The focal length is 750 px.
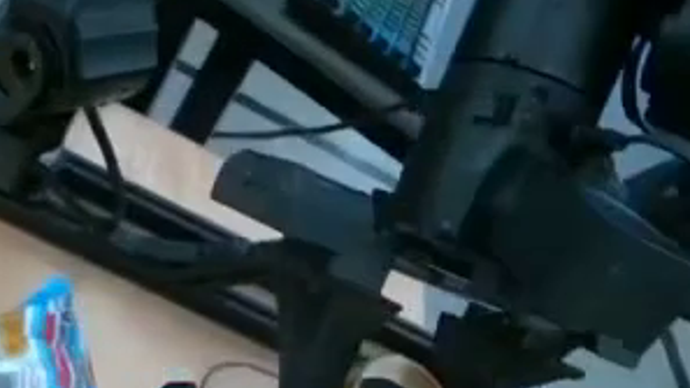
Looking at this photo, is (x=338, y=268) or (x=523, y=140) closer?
(x=338, y=268)

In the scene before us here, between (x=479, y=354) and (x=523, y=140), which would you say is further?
(x=479, y=354)

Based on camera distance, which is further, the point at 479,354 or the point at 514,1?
the point at 479,354

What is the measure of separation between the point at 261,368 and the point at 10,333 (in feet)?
0.675

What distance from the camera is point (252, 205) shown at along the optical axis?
0.243 m

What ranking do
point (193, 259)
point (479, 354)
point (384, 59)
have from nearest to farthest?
1. point (479, 354)
2. point (193, 259)
3. point (384, 59)

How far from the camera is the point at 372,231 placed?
25.1 cm

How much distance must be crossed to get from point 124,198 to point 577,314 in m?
0.343

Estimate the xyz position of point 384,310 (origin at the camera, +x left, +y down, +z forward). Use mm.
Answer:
(-12, 39, 256)

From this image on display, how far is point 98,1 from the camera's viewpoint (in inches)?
15.89

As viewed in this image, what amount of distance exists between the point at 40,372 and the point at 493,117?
22.4 centimetres

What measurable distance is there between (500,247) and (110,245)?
0.987ft

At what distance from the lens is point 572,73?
0.906 ft

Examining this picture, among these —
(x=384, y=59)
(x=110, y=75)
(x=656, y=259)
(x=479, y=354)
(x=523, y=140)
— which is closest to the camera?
(x=656, y=259)

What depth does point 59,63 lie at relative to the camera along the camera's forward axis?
40.3cm

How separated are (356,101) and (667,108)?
1.590ft

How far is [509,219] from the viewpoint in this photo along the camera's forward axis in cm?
26.1

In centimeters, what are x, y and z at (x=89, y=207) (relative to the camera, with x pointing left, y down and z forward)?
(17.8, 0.9, 50.6)

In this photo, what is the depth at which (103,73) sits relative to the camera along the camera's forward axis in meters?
0.414

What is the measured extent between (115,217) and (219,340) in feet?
0.363

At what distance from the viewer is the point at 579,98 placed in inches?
10.93

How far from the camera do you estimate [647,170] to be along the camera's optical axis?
0.448 meters

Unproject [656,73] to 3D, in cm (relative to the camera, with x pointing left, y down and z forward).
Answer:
(-9.7, -3.8, 26.9)
